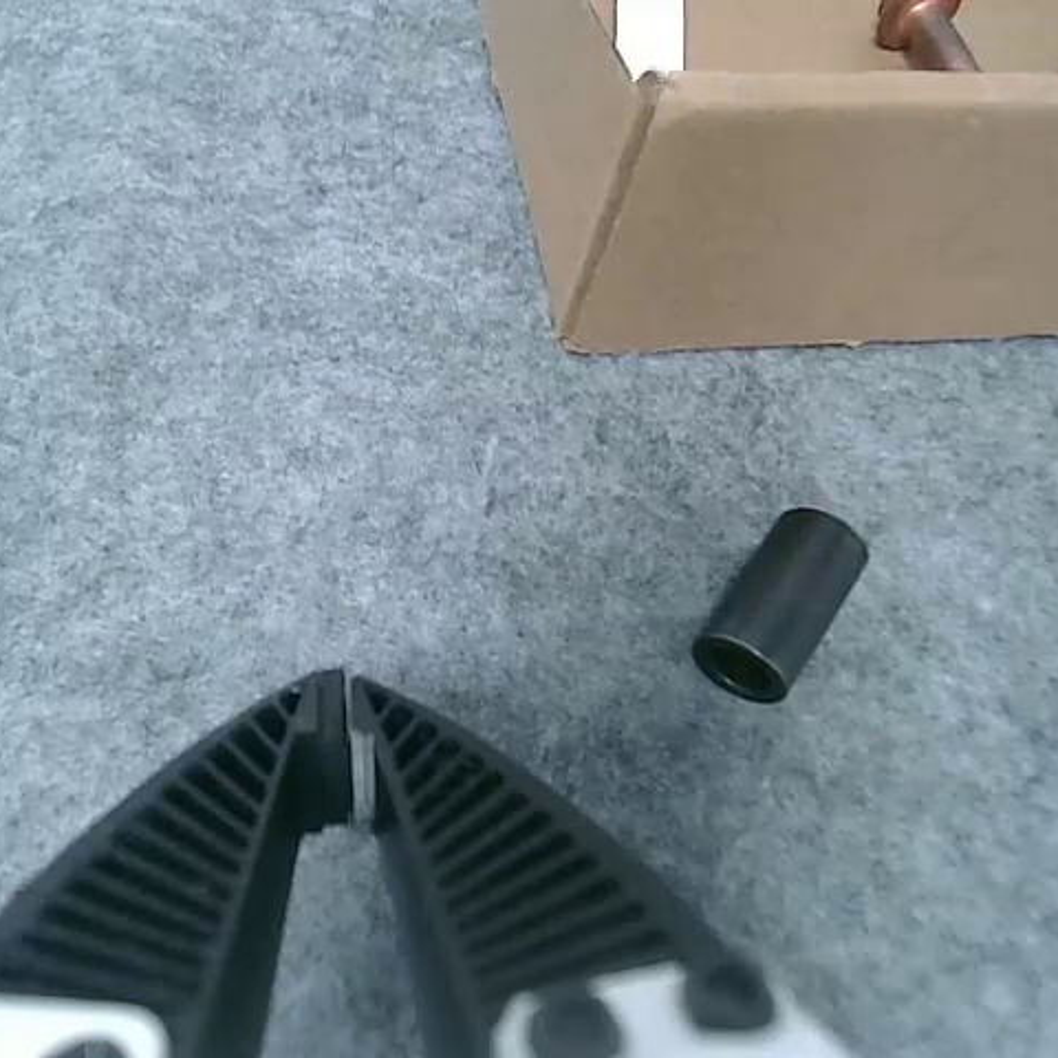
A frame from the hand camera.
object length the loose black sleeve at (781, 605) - 0.038 m
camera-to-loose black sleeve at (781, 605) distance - 0.176 m
